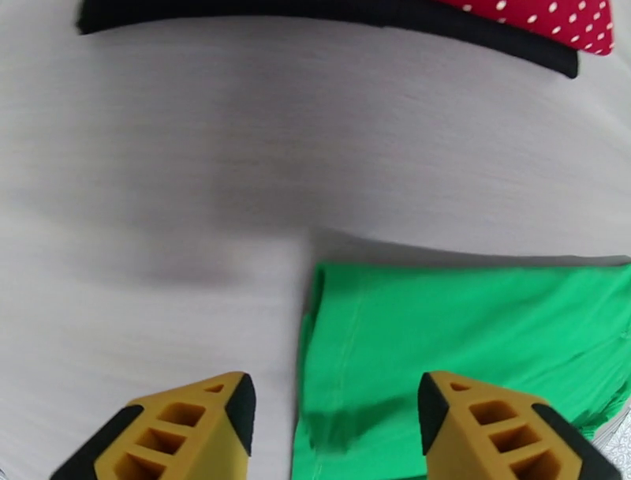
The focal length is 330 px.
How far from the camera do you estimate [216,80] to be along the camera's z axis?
9.9 centimetres

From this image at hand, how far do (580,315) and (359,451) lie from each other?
0.569 ft

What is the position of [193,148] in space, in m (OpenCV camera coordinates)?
(-0.045, -0.028, 0.103)

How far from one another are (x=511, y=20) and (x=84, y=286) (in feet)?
0.673

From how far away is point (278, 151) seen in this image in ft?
0.362

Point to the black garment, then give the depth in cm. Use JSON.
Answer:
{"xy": [316, 13], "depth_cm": 9.6}

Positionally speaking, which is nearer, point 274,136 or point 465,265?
point 274,136

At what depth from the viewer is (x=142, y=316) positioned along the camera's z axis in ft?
0.369

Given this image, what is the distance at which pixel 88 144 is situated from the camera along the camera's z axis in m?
0.092

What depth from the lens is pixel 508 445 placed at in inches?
2.27

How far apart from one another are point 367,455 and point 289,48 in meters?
0.206

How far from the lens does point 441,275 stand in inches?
5.33

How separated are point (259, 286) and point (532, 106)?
0.494 feet

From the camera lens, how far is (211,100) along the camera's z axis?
3.96 inches

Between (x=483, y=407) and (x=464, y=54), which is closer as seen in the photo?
(x=483, y=407)

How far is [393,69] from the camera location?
0.365 ft

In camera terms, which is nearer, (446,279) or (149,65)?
(149,65)

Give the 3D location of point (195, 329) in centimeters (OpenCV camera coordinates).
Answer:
(-5.2, 3.8, 11.9)
